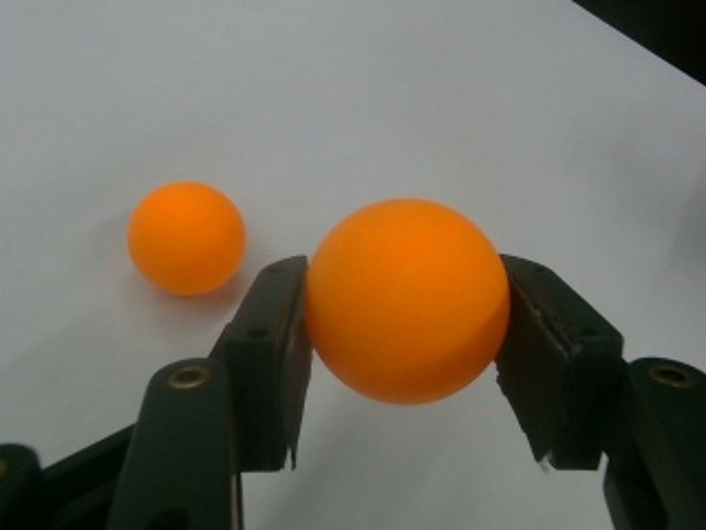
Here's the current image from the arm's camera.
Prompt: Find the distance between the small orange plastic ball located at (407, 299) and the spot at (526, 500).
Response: 144mm

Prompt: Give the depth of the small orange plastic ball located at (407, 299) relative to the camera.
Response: 69mm

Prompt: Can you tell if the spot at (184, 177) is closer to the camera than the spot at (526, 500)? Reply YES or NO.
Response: NO

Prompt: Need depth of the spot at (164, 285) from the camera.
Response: 163mm

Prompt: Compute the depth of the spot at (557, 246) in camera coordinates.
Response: 252mm

